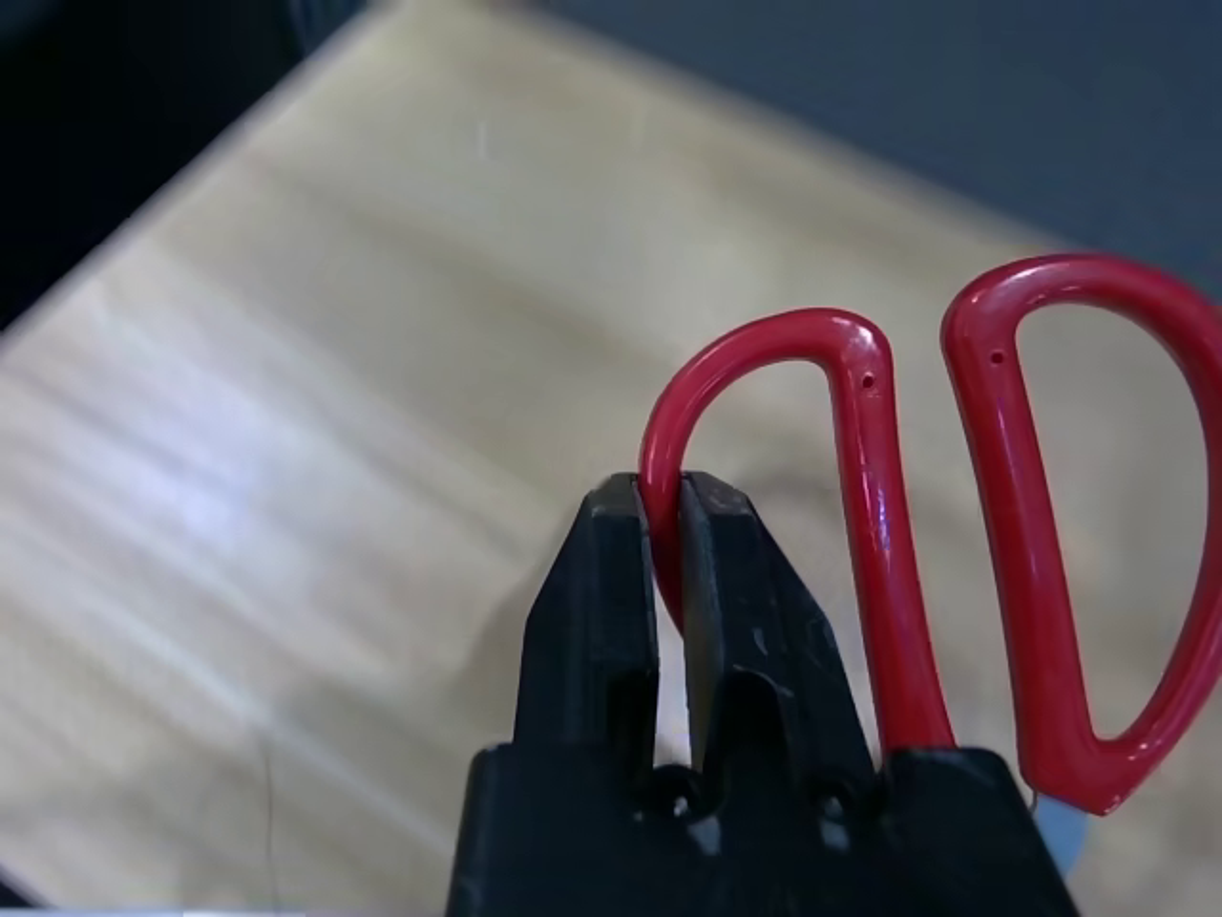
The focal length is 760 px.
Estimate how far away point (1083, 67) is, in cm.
18.6
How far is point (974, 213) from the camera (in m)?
0.231
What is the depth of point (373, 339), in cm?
21.6
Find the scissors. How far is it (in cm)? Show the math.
Location: (1079, 772)
Opposite edges: (1067, 255), (1160, 761)
Apparent size = √((1160 − 1067)² + (761 − 255)²) = 514 px
Actual size ≈ 7.4 cm
Distance = focal length × actual size / apparent size = 760 × 7.4 / 514 = 10.9 cm
